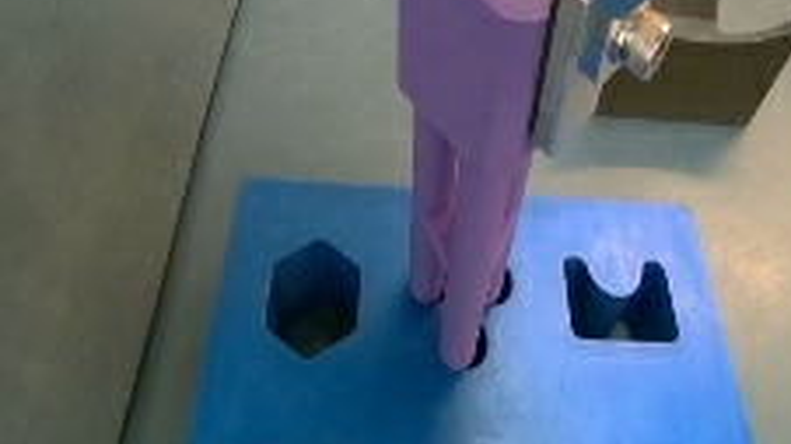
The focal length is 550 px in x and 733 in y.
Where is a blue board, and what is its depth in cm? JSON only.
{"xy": [603, 407], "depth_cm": 22.8}
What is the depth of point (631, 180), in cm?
35.2
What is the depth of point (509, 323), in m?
0.243
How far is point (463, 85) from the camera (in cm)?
15.1
